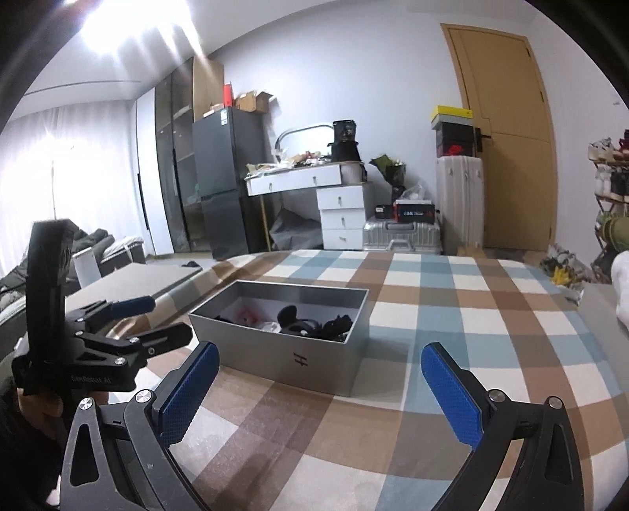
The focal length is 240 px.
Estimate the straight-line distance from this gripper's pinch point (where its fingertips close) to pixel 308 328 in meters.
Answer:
0.132

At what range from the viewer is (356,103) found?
167.2 centimetres

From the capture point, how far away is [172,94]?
1.763m

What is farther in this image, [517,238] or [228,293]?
[517,238]

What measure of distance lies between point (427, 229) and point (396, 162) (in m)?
0.657

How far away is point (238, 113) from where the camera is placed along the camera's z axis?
170.7 cm

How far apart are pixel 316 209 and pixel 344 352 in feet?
6.907

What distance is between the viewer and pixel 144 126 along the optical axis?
79.12 inches

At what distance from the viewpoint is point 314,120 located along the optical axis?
1.864 m

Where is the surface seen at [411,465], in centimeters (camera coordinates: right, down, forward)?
(6.4, 13.8, 12.4)

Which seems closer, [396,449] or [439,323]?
[396,449]

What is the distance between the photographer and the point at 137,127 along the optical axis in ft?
6.690

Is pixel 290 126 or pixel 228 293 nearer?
pixel 228 293

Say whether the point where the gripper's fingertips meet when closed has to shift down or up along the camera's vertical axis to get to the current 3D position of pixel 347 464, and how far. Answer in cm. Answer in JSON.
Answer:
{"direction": "down", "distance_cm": 10.2}

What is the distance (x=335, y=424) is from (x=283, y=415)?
1.82 inches

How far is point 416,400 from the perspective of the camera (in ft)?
0.594

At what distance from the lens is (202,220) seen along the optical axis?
2287 millimetres

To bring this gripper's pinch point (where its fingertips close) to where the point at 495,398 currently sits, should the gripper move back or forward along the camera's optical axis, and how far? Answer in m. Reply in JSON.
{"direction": "back", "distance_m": 0.070}

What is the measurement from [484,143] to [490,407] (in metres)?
2.156

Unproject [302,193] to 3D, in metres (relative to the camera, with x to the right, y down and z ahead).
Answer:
(-0.179, -0.738, 2.178)

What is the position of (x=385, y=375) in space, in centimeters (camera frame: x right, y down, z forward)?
(6.3, 10.0, 21.8)

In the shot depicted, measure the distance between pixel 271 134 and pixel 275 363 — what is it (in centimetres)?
239.2

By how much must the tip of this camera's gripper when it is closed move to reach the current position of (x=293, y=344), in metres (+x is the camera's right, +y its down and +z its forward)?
(-0.024, 0.022, 0.064)

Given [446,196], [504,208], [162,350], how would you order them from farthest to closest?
[504,208]
[446,196]
[162,350]

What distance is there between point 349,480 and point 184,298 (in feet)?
1.298

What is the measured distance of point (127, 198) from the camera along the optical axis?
7.667 ft

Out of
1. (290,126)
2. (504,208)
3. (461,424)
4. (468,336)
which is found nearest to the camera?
(461,424)
